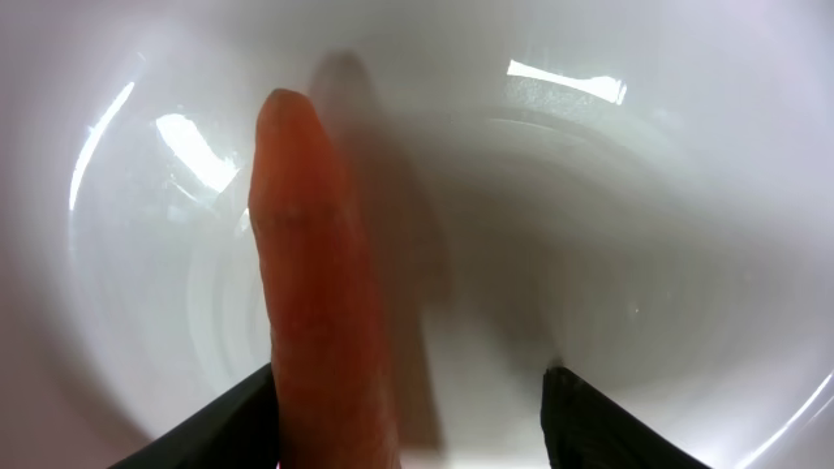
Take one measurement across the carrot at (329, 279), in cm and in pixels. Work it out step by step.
Physical size ≈ 1.8 cm
Edge pixels: (264, 288), (371, 274)
Size in pixels = √((371 − 264)² + (288 − 274)²) = 108 px
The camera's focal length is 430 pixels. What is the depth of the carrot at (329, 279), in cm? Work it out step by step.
Distance from the camera = focal length × physical size / size in pixels = 430 × 1.8 / 108 = 7.2 cm
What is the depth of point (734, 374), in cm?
9.3
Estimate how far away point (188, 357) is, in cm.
9.4
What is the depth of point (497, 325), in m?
0.085
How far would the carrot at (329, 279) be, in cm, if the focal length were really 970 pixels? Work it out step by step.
Distance from the camera = focal length × physical size / size in pixels = 970 × 1.8 / 108 = 16.2 cm
